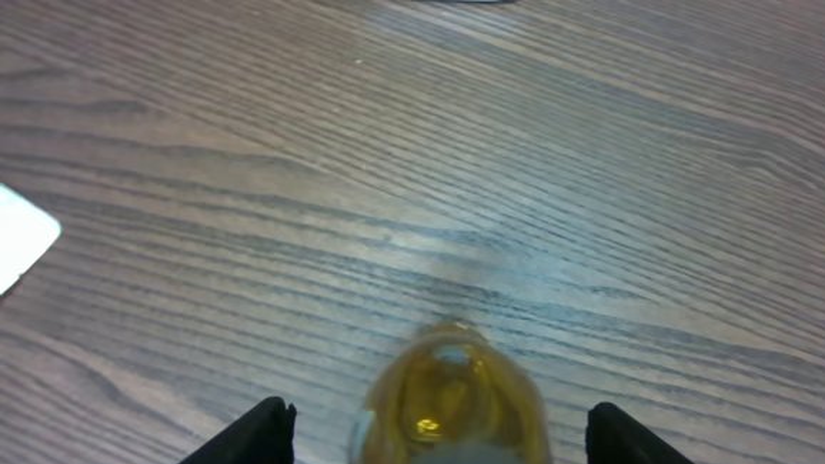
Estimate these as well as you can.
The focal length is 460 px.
Query: Determine whether the gripper is lined up with the yellow bottle at (450, 407) to a tolerance of 4 cm. Format: JSON
Result: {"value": false}
Query: If the gripper moves 3 cm in the direction it points, is it still short of the yellow bottle at (450, 407), or not? Format: JSON
Result: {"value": true}
